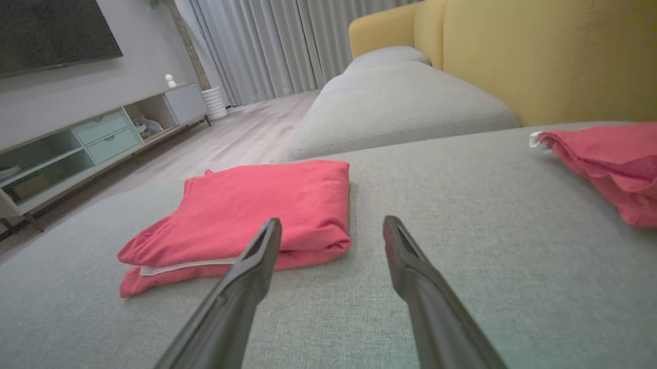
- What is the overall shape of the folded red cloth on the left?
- It is roughly rectangular.
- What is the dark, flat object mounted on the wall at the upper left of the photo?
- A television
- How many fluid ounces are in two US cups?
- 16 fluid ounces
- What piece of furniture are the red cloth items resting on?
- They are resting on a grey fabric sofa.
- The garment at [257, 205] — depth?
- I'd say 23.6 cm.
